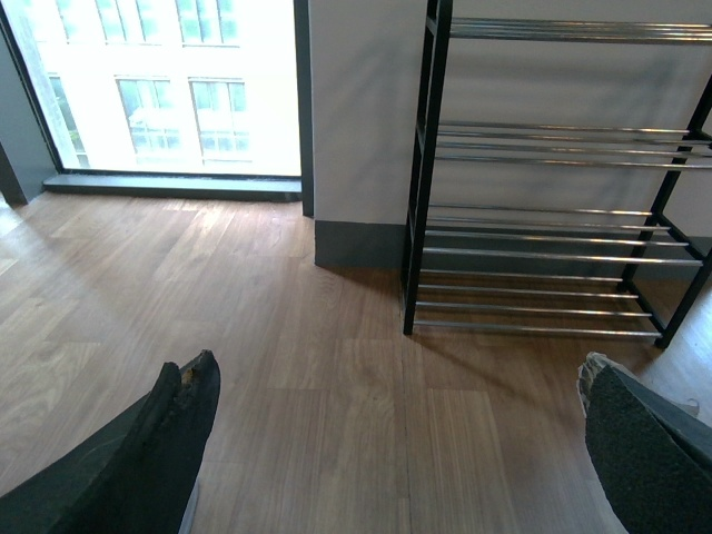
| deeper of the spot at <685, 96> and the spot at <26, 456> | the spot at <685, 96> |
| deeper of the spot at <223, 195> and the spot at <576, 304> | the spot at <223, 195> |
| deeper of the spot at <300, 238> and the spot at <211, 376> | the spot at <300, 238> |
| the spot at <69, 362> camera distance | 31.2 inches |
| the spot at <223, 195> ↔ the spot at <300, 238> distance | 15.6 inches |
